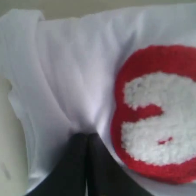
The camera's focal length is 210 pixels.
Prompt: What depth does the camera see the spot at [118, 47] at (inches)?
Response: It's 4.5 in away.

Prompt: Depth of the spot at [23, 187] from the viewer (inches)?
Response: Roughly 6.0 in.

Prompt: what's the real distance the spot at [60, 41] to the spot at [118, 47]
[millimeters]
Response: Approximately 31 mm.

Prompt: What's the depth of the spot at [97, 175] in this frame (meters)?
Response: It's about 0.078 m away.

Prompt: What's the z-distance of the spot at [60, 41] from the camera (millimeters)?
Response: 113 mm from the camera.

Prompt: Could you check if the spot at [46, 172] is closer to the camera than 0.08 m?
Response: no

